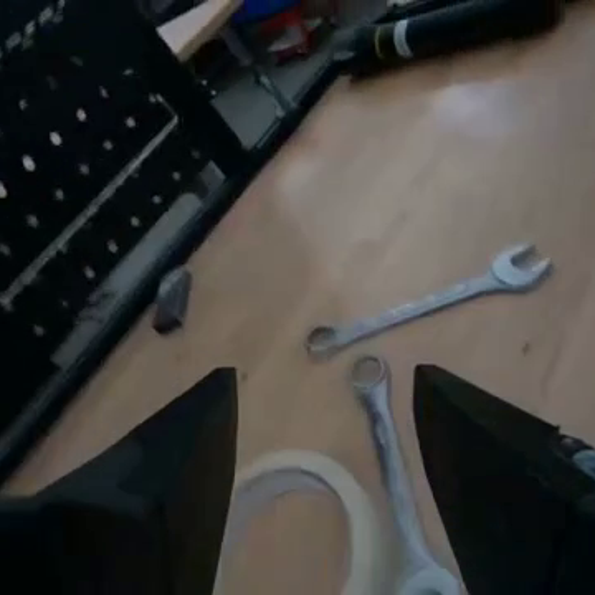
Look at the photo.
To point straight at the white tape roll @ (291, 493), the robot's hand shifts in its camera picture down.
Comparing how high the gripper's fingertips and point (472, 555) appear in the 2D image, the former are higher.
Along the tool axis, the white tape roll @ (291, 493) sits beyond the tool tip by 126 millimeters.
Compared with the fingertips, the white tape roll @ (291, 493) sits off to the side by 4 millimeters to the left.
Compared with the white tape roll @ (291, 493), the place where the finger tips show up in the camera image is higher.
